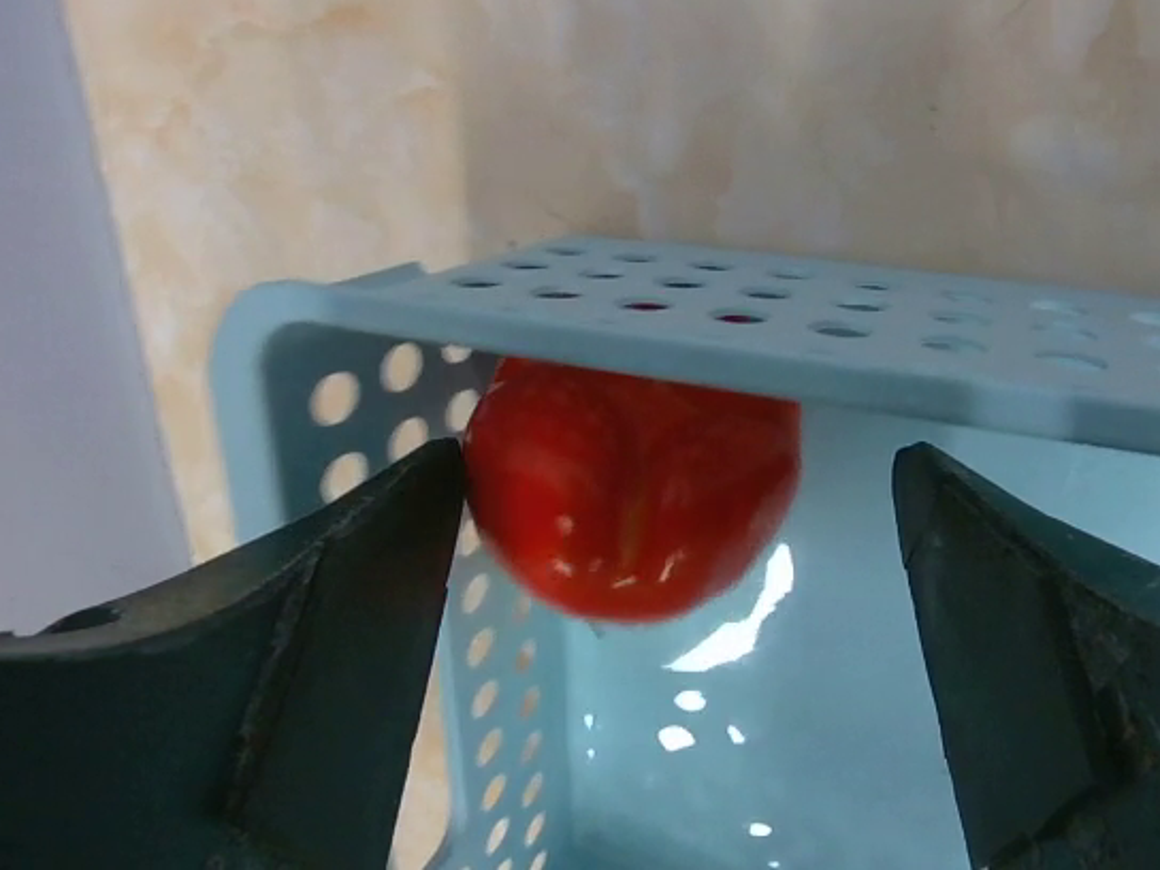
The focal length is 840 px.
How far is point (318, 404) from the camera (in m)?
0.14
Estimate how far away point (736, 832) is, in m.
0.23
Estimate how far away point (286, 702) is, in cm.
8.3
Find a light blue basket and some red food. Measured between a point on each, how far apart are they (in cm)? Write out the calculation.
Light blue basket: pixel (758, 732), depth ≈ 21.1 cm
Red food: pixel (630, 495), depth ≈ 12.9 cm
Difference across the image ≈ 7.9 cm
Depth difference = 21.1 − 12.9 = 8.2 cm
Distance = √(difference across the image² + depth difference²) = √(7.9² + 8.2²) = 11.4 cm
